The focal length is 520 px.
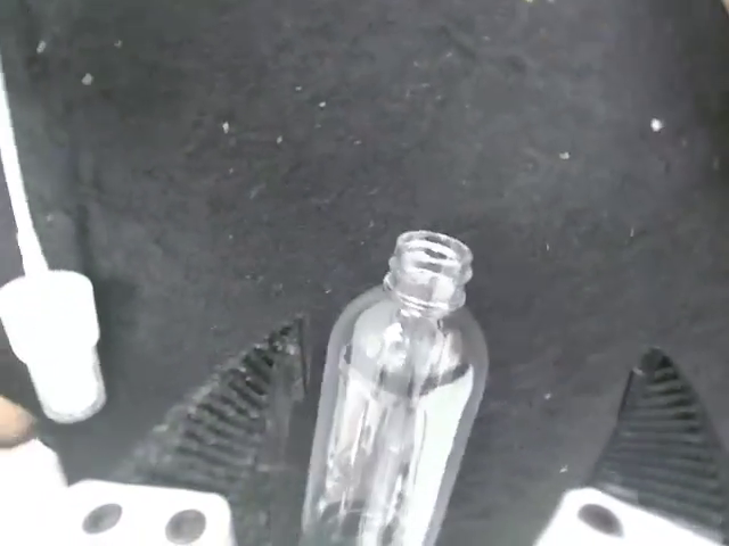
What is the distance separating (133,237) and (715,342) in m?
0.168

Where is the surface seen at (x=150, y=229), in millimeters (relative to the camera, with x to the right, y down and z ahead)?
(-58, -11, 146)

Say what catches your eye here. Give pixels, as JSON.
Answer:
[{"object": "uncapped clear bottle", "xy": [399, 398]}]

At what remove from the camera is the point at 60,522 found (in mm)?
71

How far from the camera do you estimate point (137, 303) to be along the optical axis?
156mm

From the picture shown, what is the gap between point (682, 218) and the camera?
13.4 centimetres

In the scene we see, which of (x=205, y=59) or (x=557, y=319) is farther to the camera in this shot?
(x=557, y=319)

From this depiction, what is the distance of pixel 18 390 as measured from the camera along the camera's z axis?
17.4cm

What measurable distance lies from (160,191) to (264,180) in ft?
0.096

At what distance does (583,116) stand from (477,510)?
133 mm

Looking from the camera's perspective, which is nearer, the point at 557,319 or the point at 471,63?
the point at 471,63

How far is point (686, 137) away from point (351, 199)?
0.083 m

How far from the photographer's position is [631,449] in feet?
0.296

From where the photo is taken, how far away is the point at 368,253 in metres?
0.144

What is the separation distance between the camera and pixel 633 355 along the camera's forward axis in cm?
15.1

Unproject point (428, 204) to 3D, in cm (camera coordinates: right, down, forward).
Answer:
(1.9, -1.7, 13.7)

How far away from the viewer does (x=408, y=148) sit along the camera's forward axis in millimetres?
131
